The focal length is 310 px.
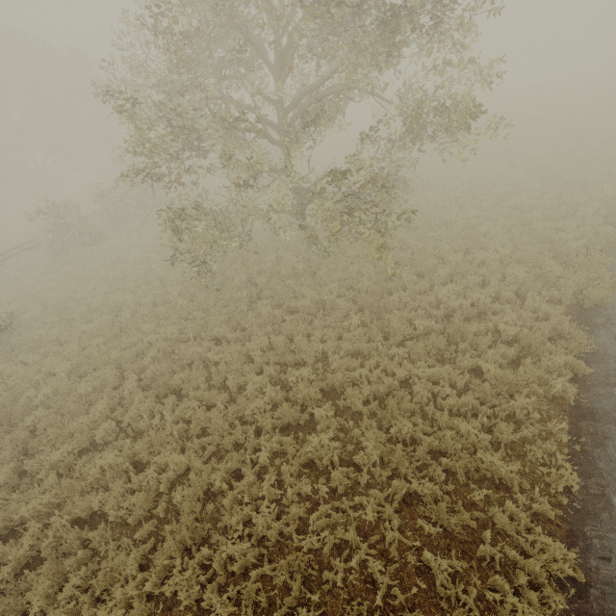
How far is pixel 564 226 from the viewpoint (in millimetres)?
11477

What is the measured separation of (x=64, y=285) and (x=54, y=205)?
563cm

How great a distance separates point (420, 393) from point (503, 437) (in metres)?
1.73

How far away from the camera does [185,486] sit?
607 centimetres

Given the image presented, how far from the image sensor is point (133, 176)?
28.1 ft

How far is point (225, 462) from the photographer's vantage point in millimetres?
6684

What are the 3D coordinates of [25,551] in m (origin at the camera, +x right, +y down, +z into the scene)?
(-5.48, 4.72, 5.98)

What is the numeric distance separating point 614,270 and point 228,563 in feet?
42.5

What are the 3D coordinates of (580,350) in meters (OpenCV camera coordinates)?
(6.35, 1.00, 7.17)

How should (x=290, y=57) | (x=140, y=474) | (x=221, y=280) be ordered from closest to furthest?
(x=140, y=474) < (x=290, y=57) < (x=221, y=280)

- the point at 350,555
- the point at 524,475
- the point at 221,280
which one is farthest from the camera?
the point at 221,280

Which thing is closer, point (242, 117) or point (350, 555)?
point (350, 555)

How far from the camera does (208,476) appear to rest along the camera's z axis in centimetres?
642

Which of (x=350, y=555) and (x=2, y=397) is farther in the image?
(x=2, y=397)

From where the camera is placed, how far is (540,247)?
10820mm

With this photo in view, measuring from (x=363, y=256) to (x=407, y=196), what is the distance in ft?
20.6

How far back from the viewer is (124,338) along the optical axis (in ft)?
36.0

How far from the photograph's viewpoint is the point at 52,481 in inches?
272

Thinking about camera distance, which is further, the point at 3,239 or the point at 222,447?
the point at 3,239

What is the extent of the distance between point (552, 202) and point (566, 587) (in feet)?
44.8

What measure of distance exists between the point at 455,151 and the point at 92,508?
24805mm

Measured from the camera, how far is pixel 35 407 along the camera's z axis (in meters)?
9.01
